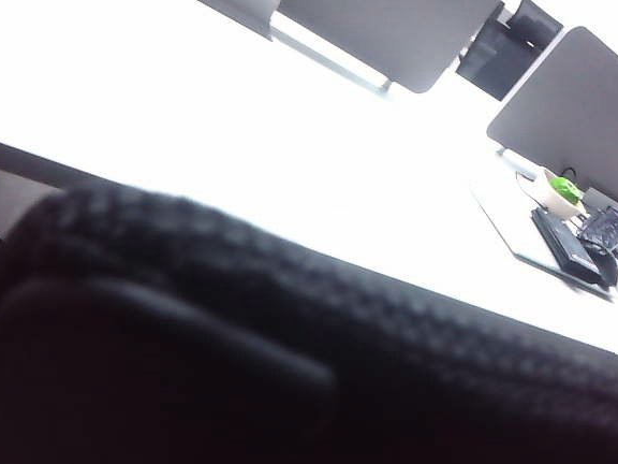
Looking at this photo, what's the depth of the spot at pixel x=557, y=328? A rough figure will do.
around 68 centimetres
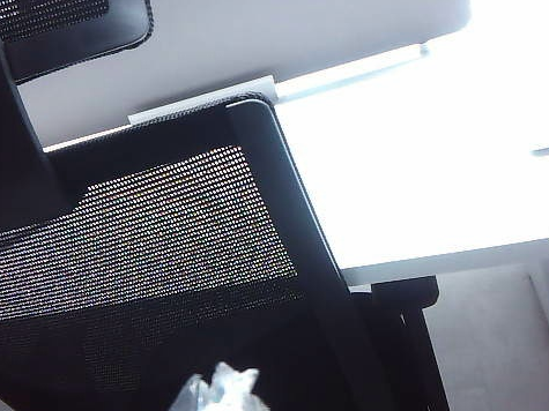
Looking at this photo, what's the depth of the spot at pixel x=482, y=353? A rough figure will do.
around 130 centimetres
